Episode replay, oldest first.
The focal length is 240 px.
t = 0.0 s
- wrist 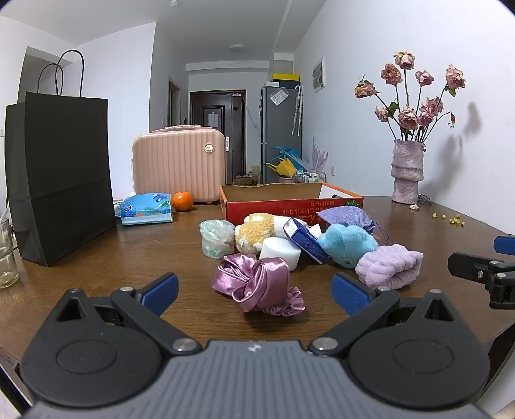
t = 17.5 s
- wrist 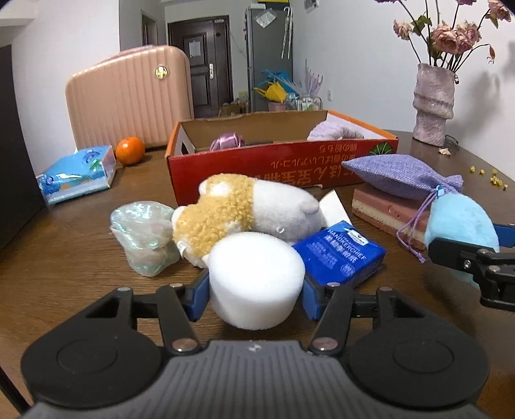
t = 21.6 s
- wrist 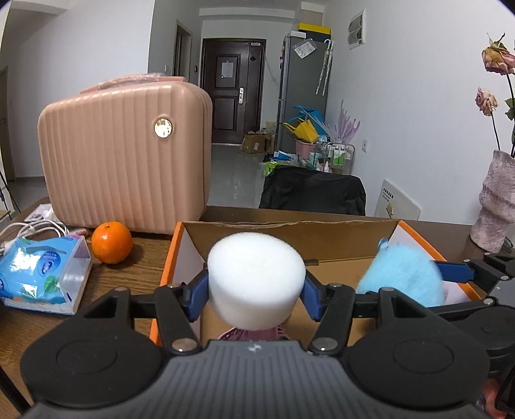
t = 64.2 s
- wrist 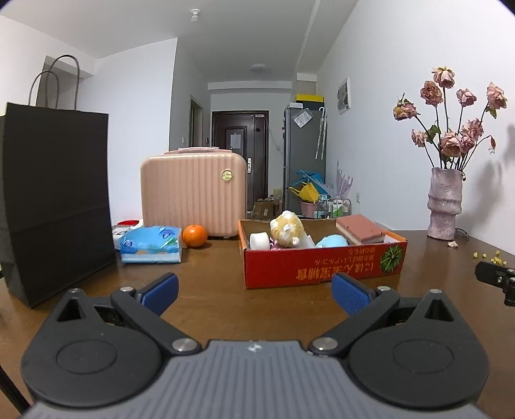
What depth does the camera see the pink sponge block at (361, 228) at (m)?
0.475
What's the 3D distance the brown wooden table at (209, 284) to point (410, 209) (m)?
1.249
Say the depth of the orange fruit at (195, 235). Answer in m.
0.581
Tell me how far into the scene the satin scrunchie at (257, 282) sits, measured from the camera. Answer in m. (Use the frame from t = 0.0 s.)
0.218
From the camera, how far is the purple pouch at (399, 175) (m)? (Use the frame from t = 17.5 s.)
0.200
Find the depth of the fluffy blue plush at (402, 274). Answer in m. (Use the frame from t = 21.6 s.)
0.166
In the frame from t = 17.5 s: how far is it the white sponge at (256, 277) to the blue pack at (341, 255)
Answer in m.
0.087
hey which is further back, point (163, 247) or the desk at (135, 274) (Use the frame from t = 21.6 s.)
point (163, 247)
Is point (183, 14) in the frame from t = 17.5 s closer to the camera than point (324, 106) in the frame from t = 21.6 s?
no
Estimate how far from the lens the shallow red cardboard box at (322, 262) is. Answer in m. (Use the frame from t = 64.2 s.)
0.393
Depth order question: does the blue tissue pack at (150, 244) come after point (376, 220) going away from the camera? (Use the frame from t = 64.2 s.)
no
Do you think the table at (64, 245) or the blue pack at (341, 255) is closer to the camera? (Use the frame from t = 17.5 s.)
blue pack
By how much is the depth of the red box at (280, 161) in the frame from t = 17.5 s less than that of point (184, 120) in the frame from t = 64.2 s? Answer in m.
2.895
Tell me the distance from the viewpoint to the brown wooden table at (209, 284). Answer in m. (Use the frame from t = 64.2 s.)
0.406
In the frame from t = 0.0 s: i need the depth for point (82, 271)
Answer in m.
0.323
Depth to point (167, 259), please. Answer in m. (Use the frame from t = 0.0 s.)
0.383
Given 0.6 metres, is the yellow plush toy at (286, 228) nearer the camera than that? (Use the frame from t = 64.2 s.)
yes
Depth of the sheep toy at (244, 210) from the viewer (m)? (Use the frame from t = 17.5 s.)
0.204
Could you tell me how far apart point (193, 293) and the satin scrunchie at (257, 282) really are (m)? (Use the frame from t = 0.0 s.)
0.120
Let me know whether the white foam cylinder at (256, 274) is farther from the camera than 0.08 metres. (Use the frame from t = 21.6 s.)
yes
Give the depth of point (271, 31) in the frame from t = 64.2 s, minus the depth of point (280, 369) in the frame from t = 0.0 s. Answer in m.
2.292
